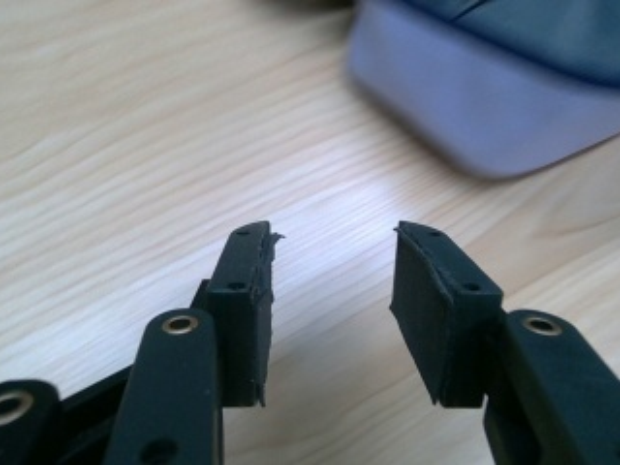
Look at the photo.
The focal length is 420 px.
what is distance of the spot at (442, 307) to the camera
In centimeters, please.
around 7.5 centimeters
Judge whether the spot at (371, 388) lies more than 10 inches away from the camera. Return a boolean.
false
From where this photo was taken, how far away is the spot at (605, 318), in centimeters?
around 13.2 centimeters
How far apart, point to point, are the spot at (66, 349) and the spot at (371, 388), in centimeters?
around 8.7 centimeters
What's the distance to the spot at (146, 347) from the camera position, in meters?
around 0.064 meters
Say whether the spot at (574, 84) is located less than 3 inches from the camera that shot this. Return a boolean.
false
